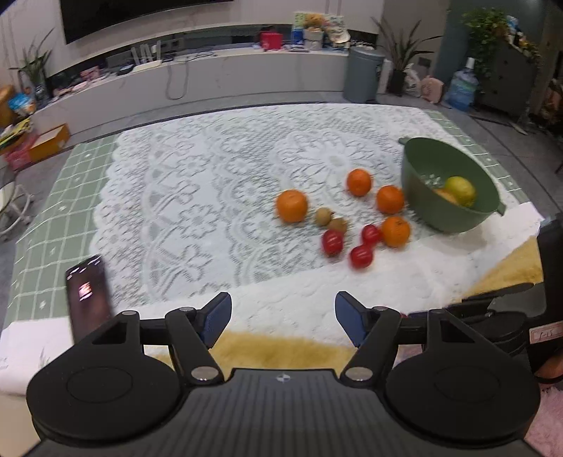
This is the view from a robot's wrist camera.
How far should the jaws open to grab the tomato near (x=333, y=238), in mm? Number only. 28
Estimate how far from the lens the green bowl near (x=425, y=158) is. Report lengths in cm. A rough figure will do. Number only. 44
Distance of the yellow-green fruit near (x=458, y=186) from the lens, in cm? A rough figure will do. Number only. 37
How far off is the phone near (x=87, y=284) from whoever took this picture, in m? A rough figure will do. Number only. 0.28
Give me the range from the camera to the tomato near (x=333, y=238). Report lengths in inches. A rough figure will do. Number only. 13
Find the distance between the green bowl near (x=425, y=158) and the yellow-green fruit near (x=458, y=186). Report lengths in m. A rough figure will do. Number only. 0.10
